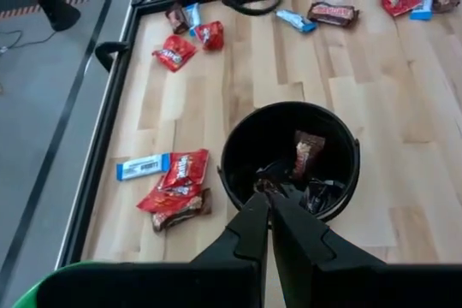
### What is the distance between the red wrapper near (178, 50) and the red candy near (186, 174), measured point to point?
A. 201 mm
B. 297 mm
B. 297 mm

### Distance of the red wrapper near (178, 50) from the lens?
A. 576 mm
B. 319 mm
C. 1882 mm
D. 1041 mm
A. 576 mm

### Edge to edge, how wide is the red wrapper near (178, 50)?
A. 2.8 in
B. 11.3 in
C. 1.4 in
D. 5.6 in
A. 2.8 in

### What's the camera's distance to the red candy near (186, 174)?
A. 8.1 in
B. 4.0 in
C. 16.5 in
C. 16.5 in

